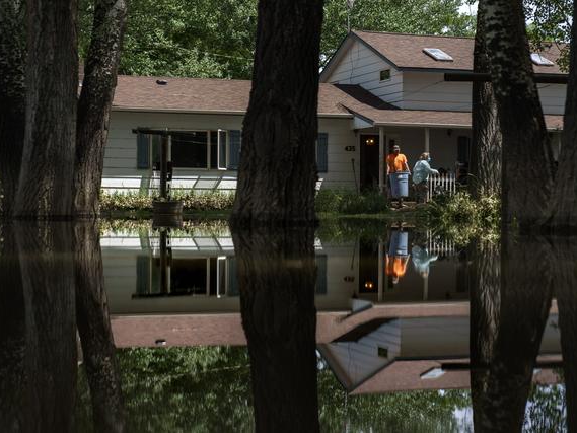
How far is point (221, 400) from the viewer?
3.10 meters

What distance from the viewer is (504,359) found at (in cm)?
380

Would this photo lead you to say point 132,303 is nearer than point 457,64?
Yes

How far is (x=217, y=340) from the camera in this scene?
14.4 ft

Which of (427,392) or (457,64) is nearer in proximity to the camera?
(427,392)

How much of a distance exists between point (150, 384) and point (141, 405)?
1.14 feet

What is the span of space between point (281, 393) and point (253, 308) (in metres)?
2.26

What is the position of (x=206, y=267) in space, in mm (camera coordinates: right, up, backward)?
(-750, -463, -9094)

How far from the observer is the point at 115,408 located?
9.74ft

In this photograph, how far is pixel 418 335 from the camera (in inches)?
185

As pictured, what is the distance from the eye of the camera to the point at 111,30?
19.3 meters

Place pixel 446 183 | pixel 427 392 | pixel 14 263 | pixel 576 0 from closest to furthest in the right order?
pixel 427 392 < pixel 14 263 < pixel 576 0 < pixel 446 183

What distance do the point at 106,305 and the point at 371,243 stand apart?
7.71 meters

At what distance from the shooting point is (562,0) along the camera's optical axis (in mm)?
17641

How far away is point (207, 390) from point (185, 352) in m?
0.87

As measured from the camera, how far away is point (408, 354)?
407 centimetres

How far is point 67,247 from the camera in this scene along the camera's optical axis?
1040 cm

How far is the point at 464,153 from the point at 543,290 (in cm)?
3028

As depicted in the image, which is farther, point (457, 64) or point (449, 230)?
point (457, 64)

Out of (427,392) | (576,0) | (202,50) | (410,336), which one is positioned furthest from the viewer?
(202,50)

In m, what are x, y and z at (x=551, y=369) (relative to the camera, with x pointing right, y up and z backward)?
(0.94, -0.55, -3.55)

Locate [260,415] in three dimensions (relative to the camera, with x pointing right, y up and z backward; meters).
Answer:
(-0.08, -0.58, -2.93)

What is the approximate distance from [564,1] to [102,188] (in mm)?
17833
